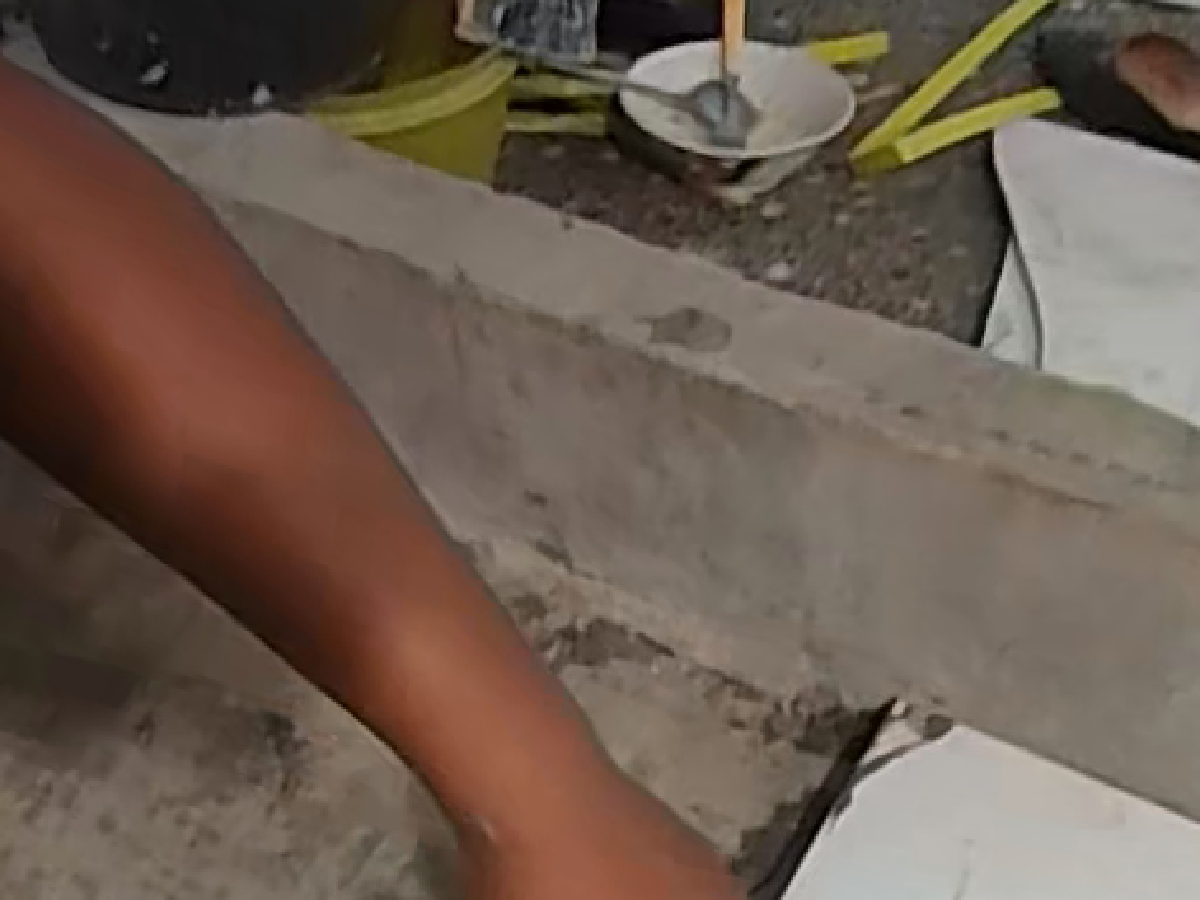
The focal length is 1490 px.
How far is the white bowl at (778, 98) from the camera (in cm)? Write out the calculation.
Edges: (617, 103), (856, 103)
Physical span ≈ 16.4 cm
Span in the image = 856 − 617 = 239 px
Distance from the camera = focal length × physical span ÷ span in the image = 1490 × 16.4 ÷ 239 = 102.2 cm
